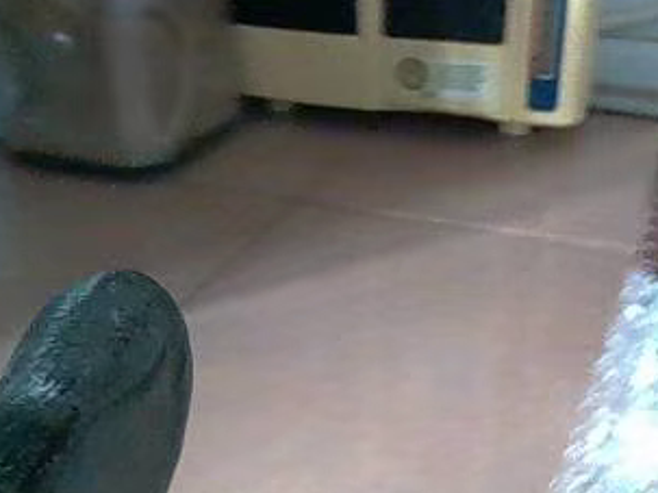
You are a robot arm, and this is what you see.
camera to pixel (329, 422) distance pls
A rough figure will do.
31 centimeters
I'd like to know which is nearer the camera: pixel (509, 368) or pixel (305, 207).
Pixel (509, 368)
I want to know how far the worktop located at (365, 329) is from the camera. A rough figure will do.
36 centimeters
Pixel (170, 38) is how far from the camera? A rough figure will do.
47 centimeters
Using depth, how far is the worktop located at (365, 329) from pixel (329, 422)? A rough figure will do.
6 centimeters
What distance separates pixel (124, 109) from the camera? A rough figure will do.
46 centimeters
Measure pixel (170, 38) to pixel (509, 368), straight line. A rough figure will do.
25 centimeters
